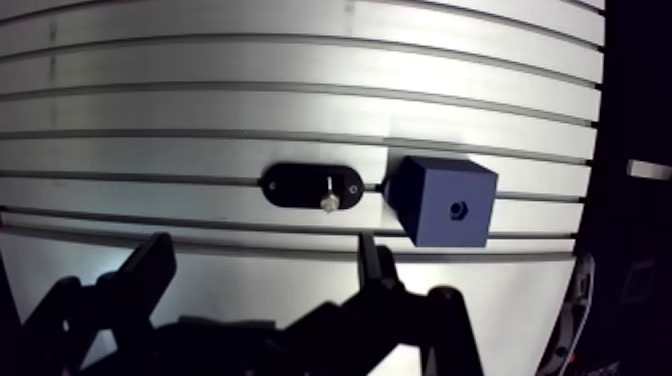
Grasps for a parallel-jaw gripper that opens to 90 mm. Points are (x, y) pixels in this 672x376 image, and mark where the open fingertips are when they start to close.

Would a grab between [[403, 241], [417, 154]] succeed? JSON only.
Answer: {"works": true}

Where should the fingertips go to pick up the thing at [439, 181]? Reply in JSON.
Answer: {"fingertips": [[404, 240], [431, 155]]}

